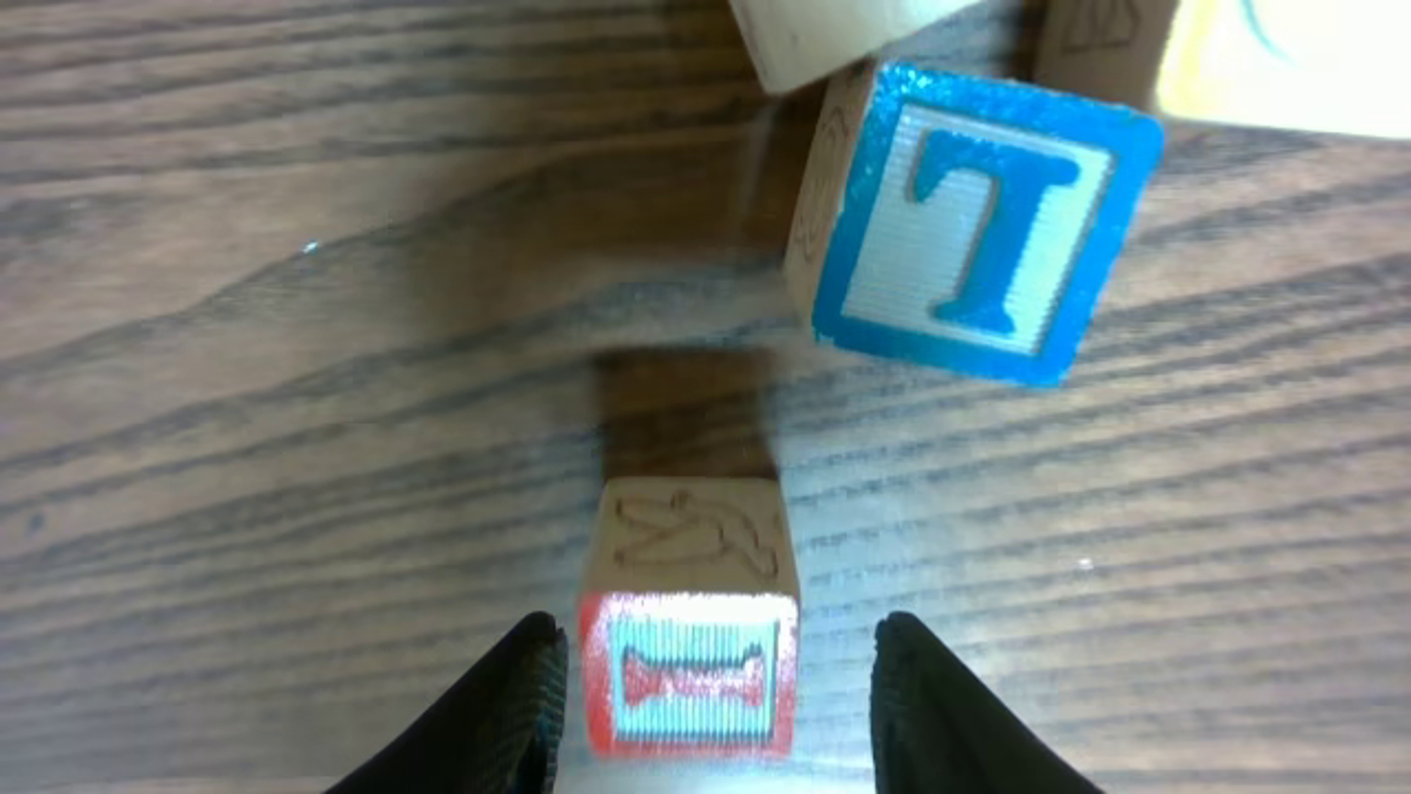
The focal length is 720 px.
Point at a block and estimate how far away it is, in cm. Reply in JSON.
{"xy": [688, 603], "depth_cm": 9.3}
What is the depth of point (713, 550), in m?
0.102
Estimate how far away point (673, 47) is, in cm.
9.5
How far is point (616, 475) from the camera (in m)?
0.120
